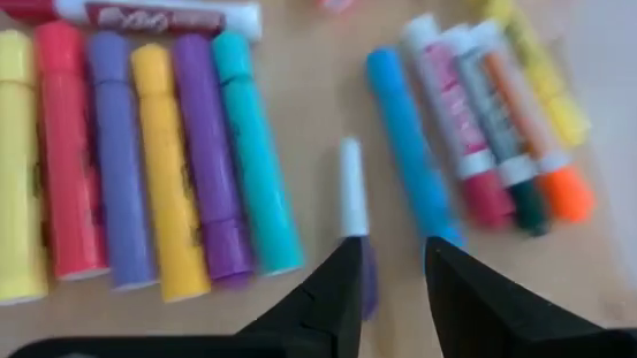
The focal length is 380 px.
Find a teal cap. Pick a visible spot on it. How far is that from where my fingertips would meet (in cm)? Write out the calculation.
Where the fingertips would meet: pixel (402, 260), depth ≈ 10.9 cm
Teal cap: pixel (233, 58), depth ≈ 17.9 cm
Forward = object depth - fingertip depth = 17.9 - 10.9 = 7.0 cm
Right of the fingertips ≈ -7.5 cm
Down from the fingertips ≈ -8.5 cm
Straight-line distance = sqrt(forward^2 + right^2 + down^2) = sqrt(7.0^2 + (-7.5)^2 + (-8.5)^2) = 13.3 cm
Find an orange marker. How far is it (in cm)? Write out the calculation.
Pixel: (570, 199)
Edge pixels: (482, 23), (580, 220)
Size in pixels = sqrt((580 - 482)^2 + (220 - 23)^2) = 220 px
Physical size ≈ 11.8 cm
Depth = focal length * physical size / size in pixels = 380 * 11.8 / 220 = 20.4 cm
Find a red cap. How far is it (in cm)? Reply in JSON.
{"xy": [59, 38], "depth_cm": 16.9}
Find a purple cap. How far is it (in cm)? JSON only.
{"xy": [107, 46], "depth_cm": 17.2}
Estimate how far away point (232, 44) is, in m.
0.18
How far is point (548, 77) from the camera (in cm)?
20.3
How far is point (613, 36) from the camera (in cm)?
24.1
